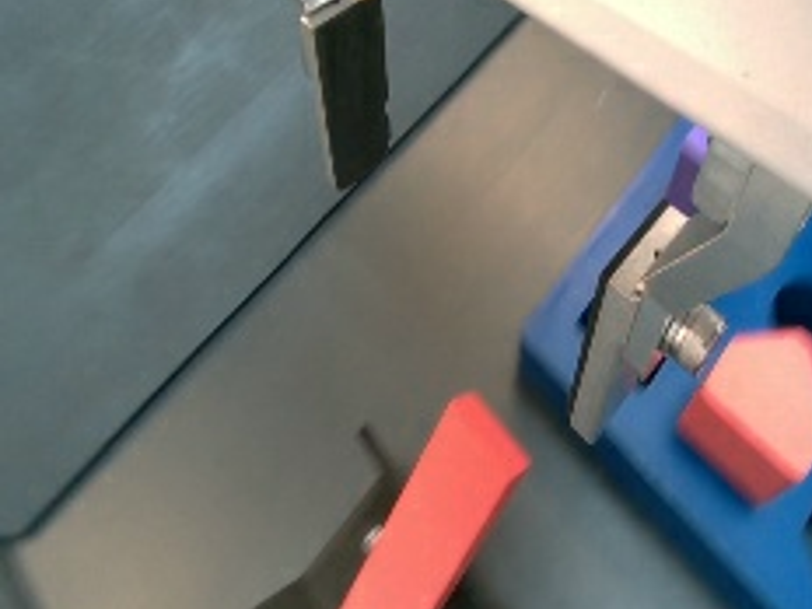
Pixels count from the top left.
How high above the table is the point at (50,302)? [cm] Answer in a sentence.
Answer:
It's 5.9cm up.
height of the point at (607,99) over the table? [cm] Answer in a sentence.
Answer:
Its height is 0.0cm.
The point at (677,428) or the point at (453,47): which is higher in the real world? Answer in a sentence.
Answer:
The point at (677,428) is higher.
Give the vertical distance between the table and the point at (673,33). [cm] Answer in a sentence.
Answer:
It's 29.4cm up.
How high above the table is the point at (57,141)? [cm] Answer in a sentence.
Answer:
Its height is 9.7cm.
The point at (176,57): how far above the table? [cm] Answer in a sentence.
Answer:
It's 9.3cm up.
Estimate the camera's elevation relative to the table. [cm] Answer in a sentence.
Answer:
It's 35.6cm up.
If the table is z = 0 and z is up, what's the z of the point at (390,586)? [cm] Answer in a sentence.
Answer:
Its height is 6.8cm.
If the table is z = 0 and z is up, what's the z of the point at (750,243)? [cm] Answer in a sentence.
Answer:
Its height is 27.2cm.
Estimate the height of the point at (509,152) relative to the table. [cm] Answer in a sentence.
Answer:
Its height is 0.0cm.
